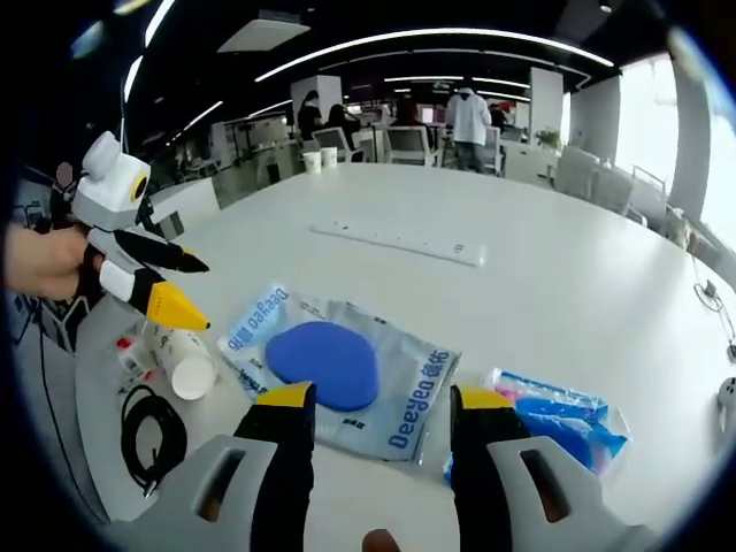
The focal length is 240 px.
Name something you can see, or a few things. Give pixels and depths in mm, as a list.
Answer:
- blue pouch (339, 374): 185 mm

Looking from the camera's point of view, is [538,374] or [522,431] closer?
[522,431]

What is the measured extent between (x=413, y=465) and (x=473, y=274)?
23.6 centimetres

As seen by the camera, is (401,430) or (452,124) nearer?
(401,430)

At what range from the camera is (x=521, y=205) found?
50.5 centimetres

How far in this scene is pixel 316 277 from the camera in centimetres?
31.1

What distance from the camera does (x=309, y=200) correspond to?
1.890 feet

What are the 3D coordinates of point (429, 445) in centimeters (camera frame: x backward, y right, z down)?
(-14.3, 3.5, 11.9)

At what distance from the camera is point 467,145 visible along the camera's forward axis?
2211mm

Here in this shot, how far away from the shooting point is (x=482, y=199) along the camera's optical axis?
52.7 cm

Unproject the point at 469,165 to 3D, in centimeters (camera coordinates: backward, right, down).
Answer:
(-236.3, 99.8, -128.4)

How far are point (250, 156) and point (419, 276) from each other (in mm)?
5456

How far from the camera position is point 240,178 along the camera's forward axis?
3986mm

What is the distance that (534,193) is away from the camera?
23.42 inches

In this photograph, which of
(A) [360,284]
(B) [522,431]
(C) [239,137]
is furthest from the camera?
(C) [239,137]

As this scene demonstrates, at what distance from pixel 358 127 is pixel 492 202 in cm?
284.0

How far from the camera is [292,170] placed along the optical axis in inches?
156.91

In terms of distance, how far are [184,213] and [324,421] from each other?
209.2 centimetres
